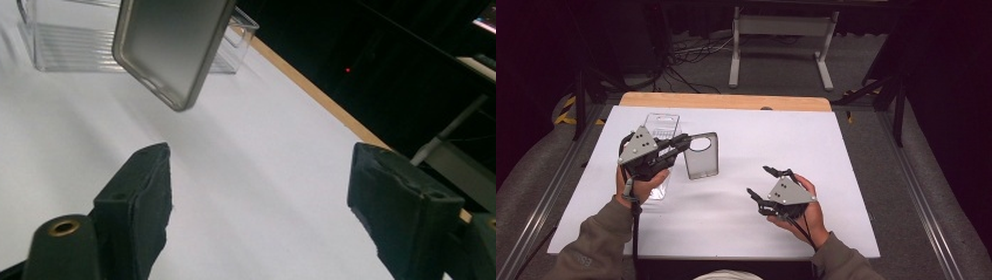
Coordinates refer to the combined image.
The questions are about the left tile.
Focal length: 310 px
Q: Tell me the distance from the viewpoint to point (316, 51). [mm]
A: That's 1554 mm.
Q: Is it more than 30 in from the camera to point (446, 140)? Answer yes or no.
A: yes
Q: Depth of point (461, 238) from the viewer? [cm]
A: 7.1 cm, roughly.
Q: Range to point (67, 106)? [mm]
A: 258 mm from the camera.
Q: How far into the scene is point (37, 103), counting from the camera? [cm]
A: It's about 24.6 cm away.
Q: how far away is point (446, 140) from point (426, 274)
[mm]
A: It's about 1735 mm.
